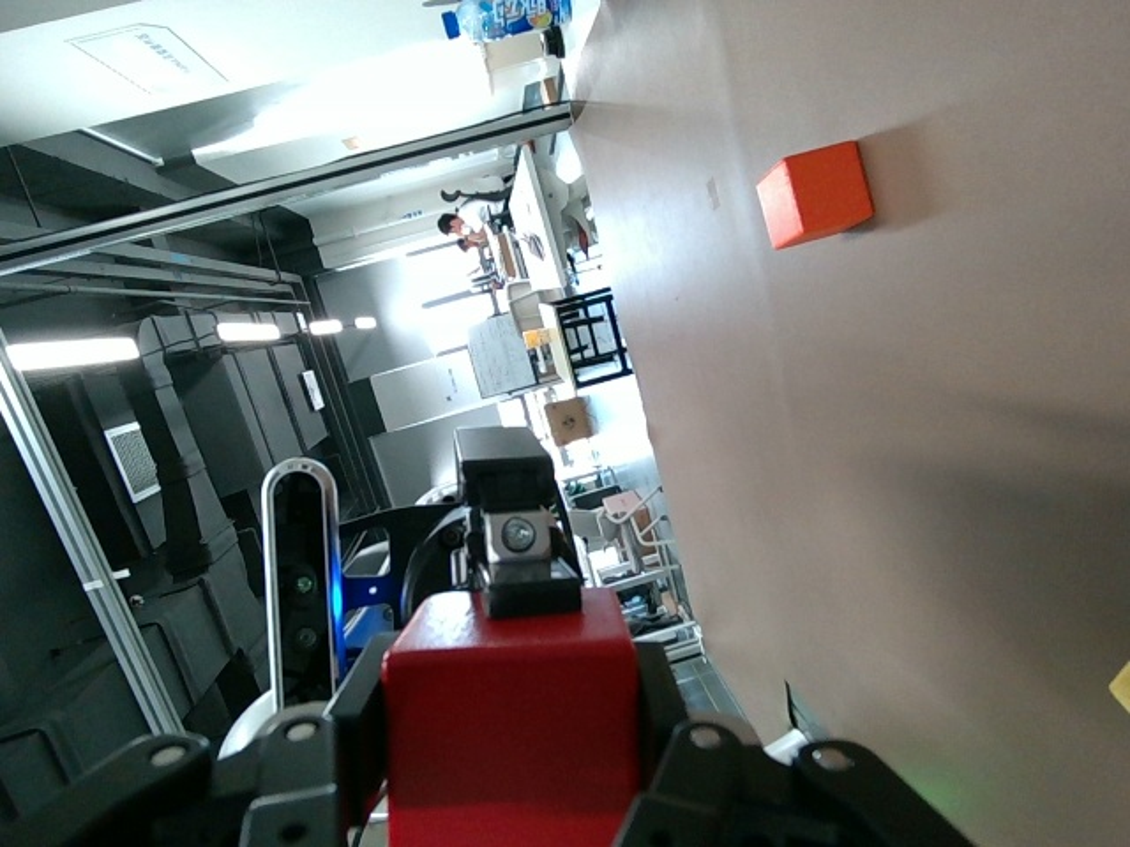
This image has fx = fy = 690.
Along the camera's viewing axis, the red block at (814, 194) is 16.7 in out.
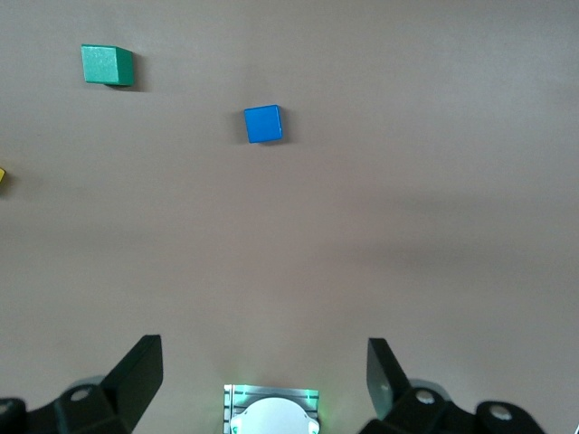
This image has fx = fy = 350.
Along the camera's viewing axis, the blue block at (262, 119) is 20.1 in out.
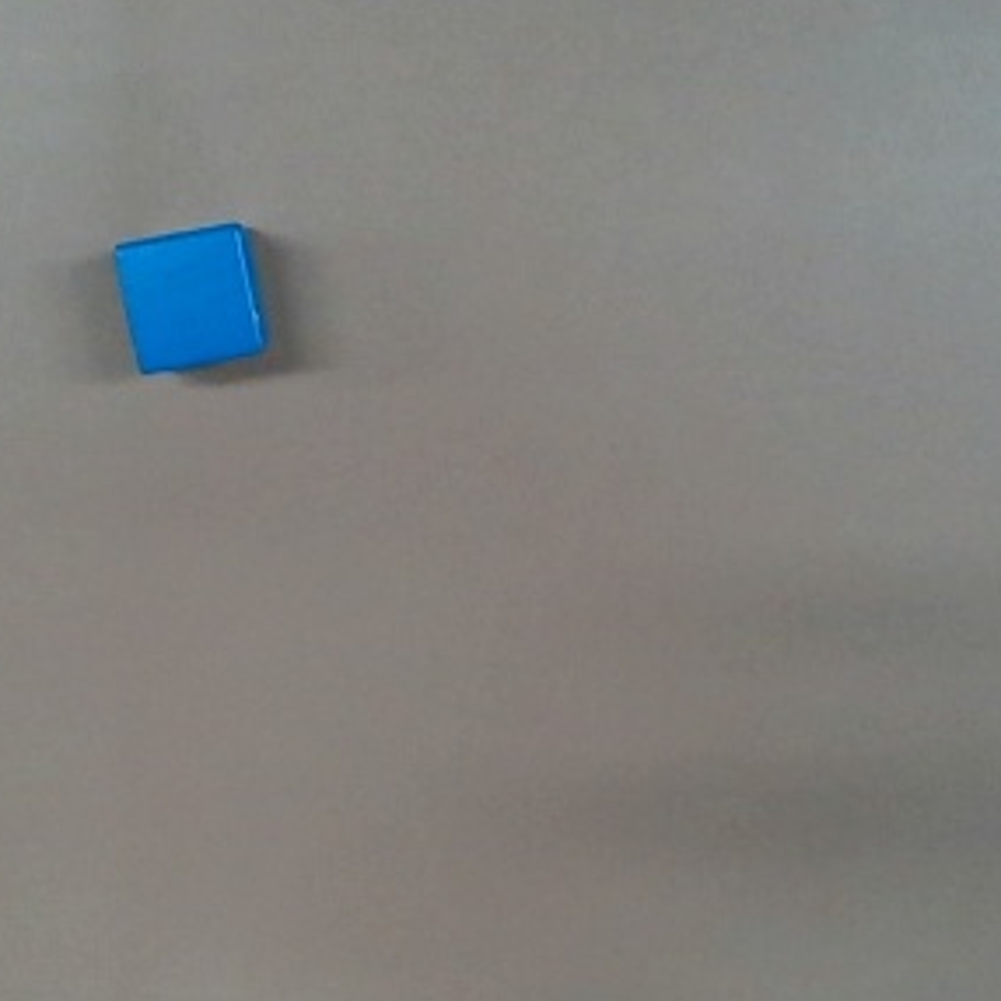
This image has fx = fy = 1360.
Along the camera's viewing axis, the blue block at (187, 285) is 20.3 in out.
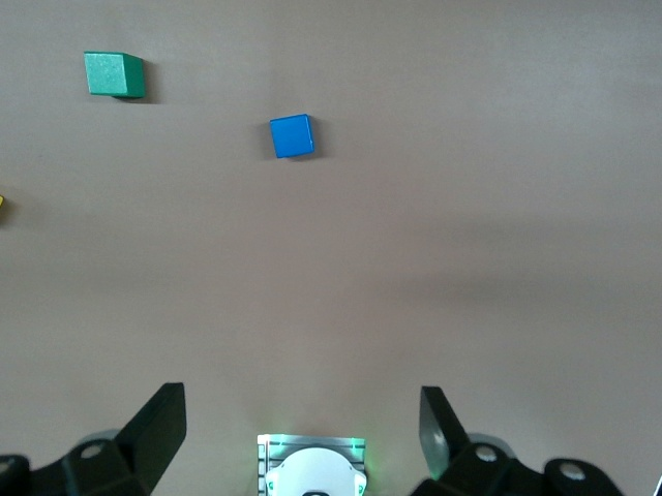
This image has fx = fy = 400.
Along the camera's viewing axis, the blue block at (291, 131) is 20.3 in out.
